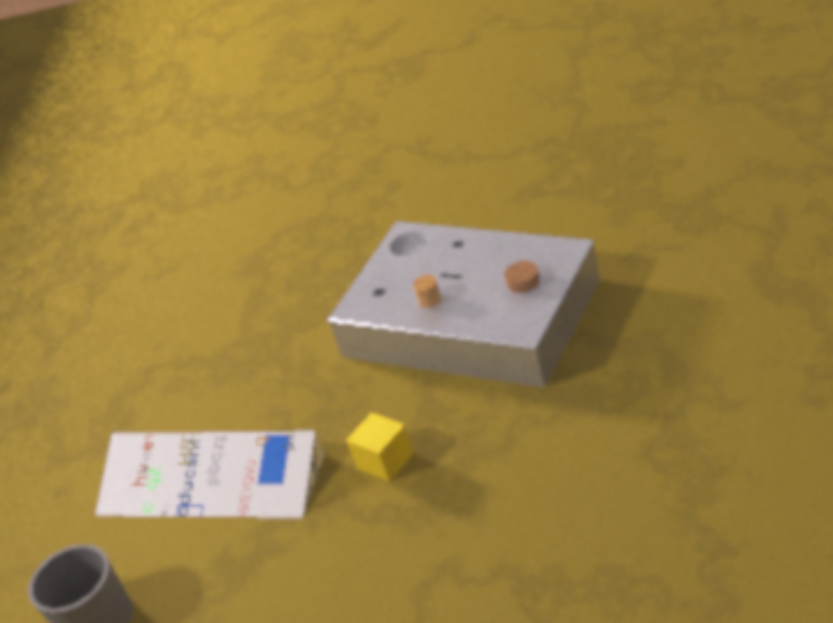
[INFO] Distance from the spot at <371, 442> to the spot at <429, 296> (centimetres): 12
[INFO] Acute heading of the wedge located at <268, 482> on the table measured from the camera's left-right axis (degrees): 12
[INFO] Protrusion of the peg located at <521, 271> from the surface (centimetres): 1
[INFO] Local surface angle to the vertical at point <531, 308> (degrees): 90
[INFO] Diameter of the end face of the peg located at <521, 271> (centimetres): 2
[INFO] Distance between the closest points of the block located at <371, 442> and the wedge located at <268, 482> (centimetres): 3
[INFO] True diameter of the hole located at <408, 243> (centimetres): 3
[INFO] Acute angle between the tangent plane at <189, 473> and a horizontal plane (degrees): 22
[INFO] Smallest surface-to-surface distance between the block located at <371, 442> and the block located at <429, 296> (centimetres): 7
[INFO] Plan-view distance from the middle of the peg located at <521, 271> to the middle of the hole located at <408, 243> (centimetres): 11
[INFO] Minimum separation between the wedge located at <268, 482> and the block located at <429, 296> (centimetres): 9
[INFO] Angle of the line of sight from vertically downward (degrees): 52
